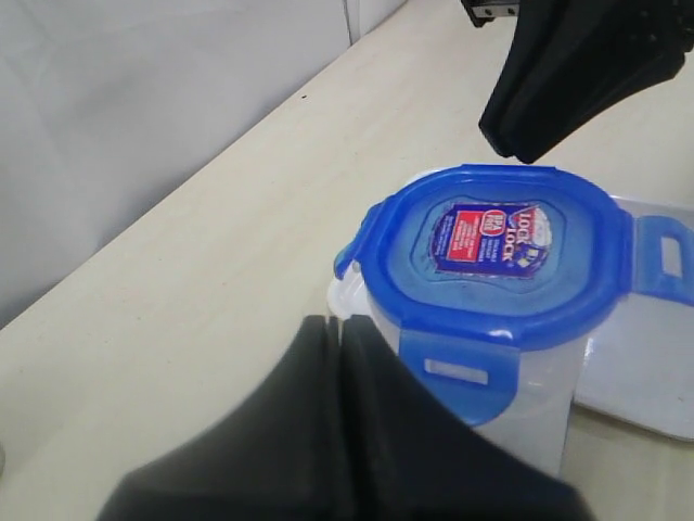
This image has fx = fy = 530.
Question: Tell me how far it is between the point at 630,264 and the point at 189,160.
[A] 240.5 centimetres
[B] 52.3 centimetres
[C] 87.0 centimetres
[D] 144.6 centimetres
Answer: [B] 52.3 centimetres

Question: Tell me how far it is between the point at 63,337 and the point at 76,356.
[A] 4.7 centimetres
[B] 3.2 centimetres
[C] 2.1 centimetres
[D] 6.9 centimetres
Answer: [B] 3.2 centimetres

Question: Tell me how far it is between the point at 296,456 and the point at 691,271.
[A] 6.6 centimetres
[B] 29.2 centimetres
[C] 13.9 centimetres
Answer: [C] 13.9 centimetres

